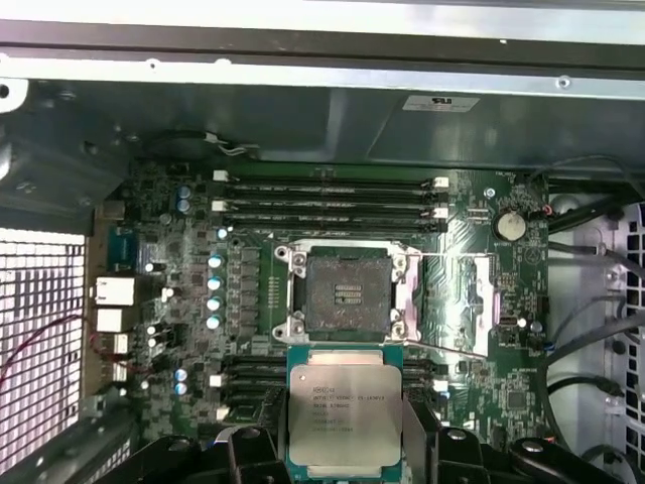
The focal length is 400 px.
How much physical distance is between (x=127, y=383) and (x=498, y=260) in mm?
271

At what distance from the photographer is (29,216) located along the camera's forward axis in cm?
19.1

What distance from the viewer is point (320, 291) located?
27.7cm

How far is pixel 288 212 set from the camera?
0.279 metres

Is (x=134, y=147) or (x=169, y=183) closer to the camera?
(x=134, y=147)

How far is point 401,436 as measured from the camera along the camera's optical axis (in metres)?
0.150

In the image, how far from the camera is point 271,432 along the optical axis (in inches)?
4.61

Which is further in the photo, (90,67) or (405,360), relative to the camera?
(405,360)

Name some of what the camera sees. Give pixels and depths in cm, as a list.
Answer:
- cpu (345, 417): 15.0 cm

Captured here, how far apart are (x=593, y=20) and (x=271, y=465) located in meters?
0.378

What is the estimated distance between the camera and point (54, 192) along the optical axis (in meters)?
0.185

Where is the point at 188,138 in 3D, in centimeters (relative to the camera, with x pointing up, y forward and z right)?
(6.2, 22.8, -7.6)

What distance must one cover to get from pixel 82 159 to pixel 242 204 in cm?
10.7

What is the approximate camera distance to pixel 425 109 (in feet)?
0.587

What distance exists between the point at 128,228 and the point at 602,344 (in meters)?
0.357

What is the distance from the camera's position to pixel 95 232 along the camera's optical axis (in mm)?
249

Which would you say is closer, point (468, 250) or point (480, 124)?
point (480, 124)

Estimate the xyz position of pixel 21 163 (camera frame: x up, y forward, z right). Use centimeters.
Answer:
(3.2, 14.9, -11.3)
